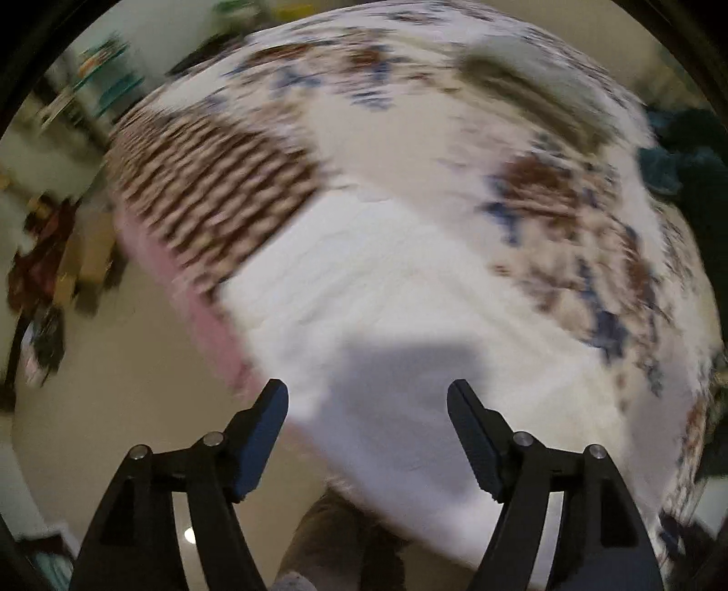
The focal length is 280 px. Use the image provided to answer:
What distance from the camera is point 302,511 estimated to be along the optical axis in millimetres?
686

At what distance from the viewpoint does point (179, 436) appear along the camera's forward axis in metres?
0.72

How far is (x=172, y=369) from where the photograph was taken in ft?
2.58

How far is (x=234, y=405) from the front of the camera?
786 mm

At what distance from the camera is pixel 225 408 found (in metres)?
0.78

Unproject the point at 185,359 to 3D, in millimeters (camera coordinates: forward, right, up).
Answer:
(805, -608, -173)

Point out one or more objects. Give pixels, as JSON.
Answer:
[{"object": "flowered cover", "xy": [546, 191]}, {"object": "brown striped band", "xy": [205, 196]}, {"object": "pink hem", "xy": [200, 318]}]

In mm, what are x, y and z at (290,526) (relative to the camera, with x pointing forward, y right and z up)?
(665, -233, -684)

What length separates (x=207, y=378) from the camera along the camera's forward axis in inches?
31.47

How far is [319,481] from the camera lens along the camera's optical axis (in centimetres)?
72.8

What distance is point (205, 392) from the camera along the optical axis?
785 mm
